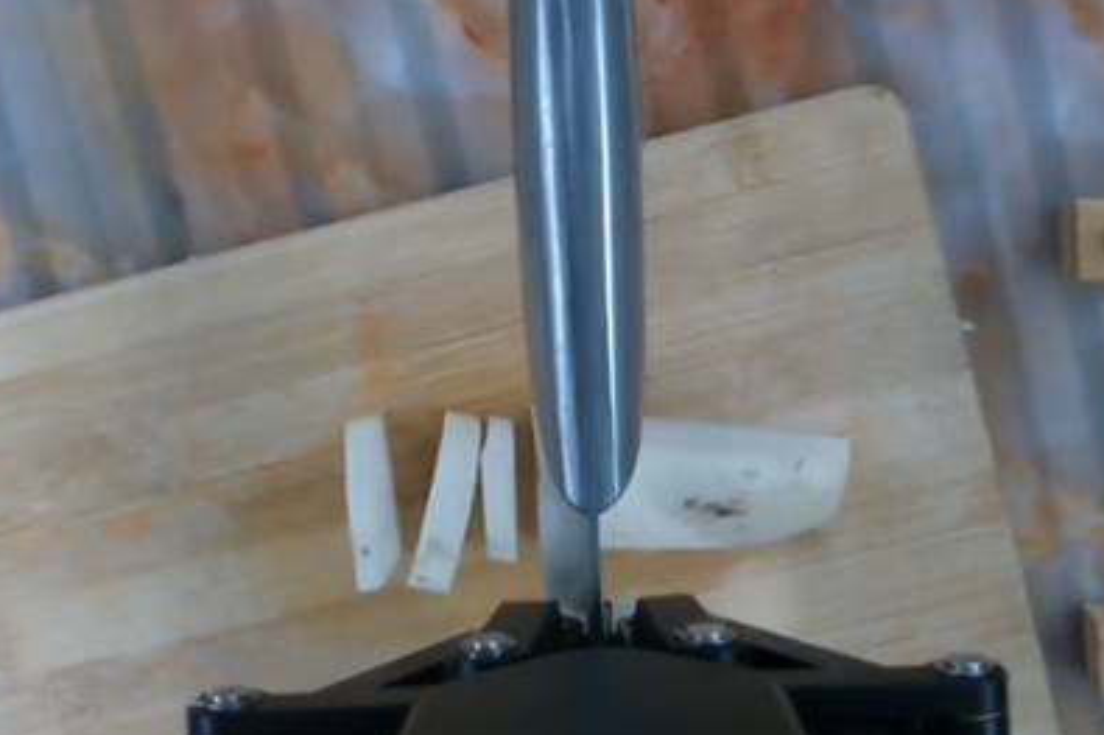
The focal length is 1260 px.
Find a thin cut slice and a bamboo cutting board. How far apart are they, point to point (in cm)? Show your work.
Thin cut slice: at (370, 498), depth ≈ 31.8 cm
Bamboo cutting board: at (34, 482), depth ≈ 34.6 cm
Offset in the image plane ≈ 9.6 cm
Depth offset = 34.6 - 31.8 = 2.8 cm
Distance = sqrt(offset in the image plane^2 + depth offset^2) = sqrt(9.6^2 + 2.8^2) = 10.0 cm
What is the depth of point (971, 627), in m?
0.34
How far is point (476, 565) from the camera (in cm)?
34.2
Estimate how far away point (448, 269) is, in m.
0.34
